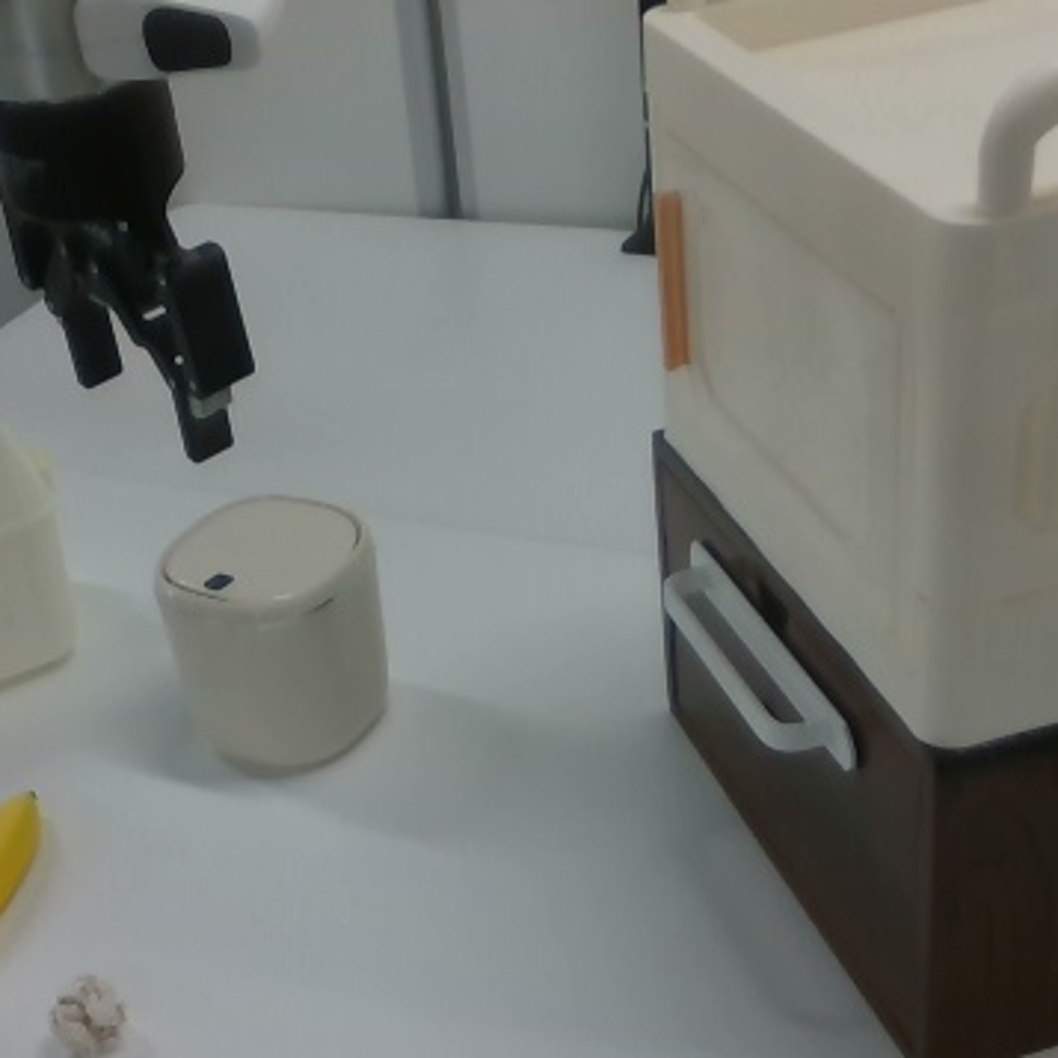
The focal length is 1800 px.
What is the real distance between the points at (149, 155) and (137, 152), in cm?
0.7
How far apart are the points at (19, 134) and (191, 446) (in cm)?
15.0
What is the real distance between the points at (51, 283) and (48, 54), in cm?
14.2
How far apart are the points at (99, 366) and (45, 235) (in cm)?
6.6
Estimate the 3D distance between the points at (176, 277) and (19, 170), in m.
0.076
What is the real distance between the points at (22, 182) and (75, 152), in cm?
3.0
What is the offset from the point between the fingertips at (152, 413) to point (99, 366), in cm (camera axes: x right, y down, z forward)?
-2.8, -2.5, 2.3
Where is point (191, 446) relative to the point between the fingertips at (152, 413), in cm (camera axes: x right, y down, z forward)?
2.2, 1.9, -4.2
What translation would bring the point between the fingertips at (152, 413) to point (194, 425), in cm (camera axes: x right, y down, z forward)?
2.4, 1.0, -4.7
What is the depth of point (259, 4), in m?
0.672
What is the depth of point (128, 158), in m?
0.709
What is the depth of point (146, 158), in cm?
71.5
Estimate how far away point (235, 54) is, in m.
0.674
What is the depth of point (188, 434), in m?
0.774
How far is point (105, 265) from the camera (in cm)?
74.5
